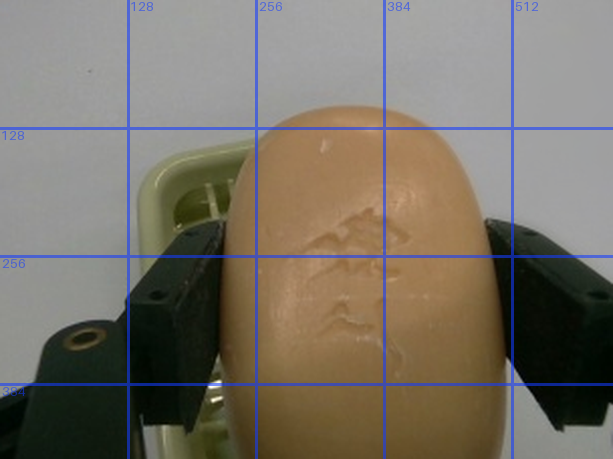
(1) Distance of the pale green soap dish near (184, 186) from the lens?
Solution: The camera sees the pale green soap dish near (184, 186) at a depth of 6.5 in.
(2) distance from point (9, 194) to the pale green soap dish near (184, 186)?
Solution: Between point (9, 194) and the pale green soap dish near (184, 186), the distance is 3.5 in.
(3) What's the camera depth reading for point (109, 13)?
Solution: The range from the camera to point (109, 13) is 9.7 in.
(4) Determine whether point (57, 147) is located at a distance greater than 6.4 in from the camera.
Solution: yes
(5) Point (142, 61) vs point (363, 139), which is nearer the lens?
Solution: The nearer to the camera, of point (142, 61) and point (363, 139), is point (363, 139).
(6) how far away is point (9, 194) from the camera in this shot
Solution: From the viewpoint of this photo, point (9, 194) is 7.6 in away.
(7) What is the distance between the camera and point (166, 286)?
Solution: Point (166, 286) appears at a camera distance of 2.8 in.
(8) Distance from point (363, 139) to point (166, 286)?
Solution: The direct distance between point (166, 286) and point (363, 139) works out to 1.9 in.
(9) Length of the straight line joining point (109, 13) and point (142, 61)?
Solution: The estimated distance from point (142, 61) to point (109, 13) is 1.8 in.
